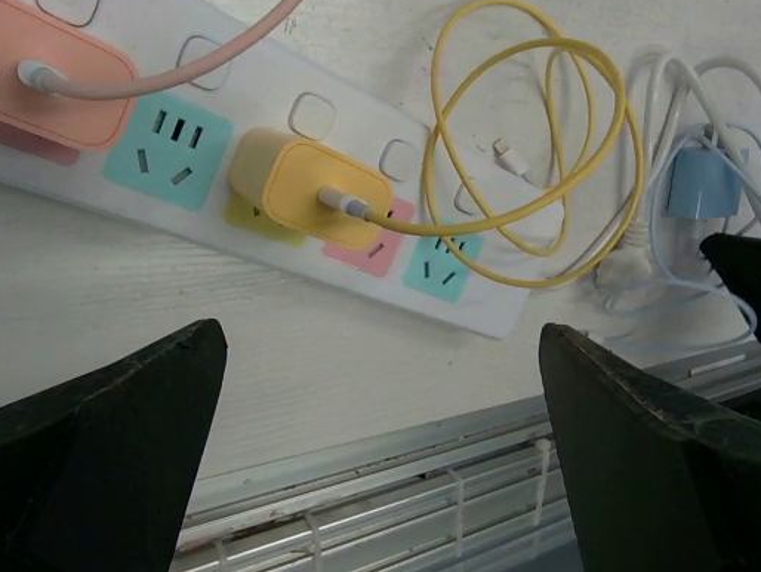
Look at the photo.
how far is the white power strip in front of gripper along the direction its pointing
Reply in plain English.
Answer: About 81 mm along the axis.
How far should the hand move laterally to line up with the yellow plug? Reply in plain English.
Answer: It comes to 33 mm left.
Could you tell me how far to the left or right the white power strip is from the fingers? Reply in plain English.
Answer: Best guess: 85 mm left.
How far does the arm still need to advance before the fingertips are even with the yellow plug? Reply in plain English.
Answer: Roughly 61 mm.
